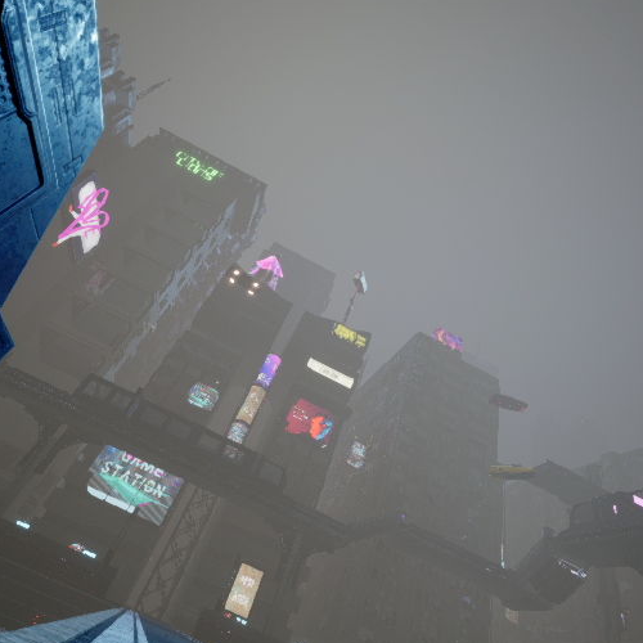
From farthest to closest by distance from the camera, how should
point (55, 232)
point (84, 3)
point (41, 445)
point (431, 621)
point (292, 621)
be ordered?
point (55, 232), point (292, 621), point (431, 621), point (41, 445), point (84, 3)

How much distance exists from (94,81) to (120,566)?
51.5m

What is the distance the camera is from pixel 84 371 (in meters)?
55.6

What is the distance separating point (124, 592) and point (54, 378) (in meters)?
27.2

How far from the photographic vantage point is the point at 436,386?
6925 centimetres

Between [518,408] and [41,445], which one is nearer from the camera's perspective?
[41,445]

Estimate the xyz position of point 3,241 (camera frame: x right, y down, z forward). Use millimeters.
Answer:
(-1375, -350, 1778)

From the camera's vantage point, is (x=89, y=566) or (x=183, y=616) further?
(x=183, y=616)

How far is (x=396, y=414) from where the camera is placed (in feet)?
210

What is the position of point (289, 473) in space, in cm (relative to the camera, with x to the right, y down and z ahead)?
(-408, 1967, 5394)

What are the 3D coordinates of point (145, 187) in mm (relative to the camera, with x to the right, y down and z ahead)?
(-32441, -24958, 75632)

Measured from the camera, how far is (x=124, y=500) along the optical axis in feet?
148

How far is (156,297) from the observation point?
65.9 m

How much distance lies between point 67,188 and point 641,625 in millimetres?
93099

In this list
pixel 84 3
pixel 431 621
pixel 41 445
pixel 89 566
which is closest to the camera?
pixel 84 3

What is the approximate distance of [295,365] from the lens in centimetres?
6351

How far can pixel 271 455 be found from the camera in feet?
179

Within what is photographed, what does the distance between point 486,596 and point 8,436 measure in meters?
62.2

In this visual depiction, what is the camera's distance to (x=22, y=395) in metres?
39.5

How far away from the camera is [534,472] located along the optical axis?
4235cm

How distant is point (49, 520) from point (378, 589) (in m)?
36.8

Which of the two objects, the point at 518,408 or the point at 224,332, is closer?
the point at 518,408

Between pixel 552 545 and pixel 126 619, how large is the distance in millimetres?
44524
